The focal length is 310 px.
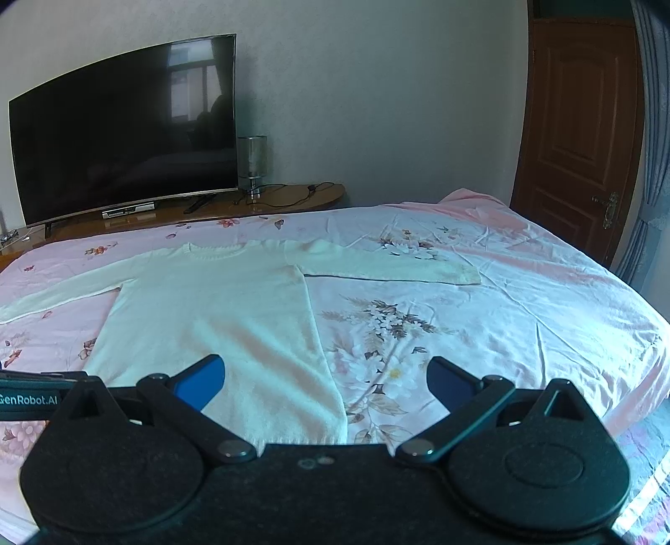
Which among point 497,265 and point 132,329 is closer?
point 132,329

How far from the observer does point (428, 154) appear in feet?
5.414

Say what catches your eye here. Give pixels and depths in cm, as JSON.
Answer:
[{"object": "brown door", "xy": [578, 147], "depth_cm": 116.5}, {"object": "pink floral sheet", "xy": [482, 327], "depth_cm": 48.5}]

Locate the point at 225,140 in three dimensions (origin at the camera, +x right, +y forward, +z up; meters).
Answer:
(-0.431, 1.164, 0.609)

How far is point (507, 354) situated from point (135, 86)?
1.529 m

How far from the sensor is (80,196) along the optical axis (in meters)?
1.089

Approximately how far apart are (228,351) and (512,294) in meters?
0.557

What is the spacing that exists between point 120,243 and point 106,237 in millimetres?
107

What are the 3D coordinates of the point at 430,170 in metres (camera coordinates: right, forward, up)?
(0.611, 1.704, 0.684)

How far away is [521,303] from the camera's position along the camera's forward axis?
543 mm

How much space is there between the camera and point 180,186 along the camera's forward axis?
1.224 m

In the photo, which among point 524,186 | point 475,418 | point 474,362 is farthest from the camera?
point 524,186

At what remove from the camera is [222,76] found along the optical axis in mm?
1010

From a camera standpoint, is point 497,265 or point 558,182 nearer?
point 497,265

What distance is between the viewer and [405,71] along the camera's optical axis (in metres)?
1.378

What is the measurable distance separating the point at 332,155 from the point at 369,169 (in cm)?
22.7

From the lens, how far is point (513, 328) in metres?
0.480

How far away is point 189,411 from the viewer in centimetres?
7.0
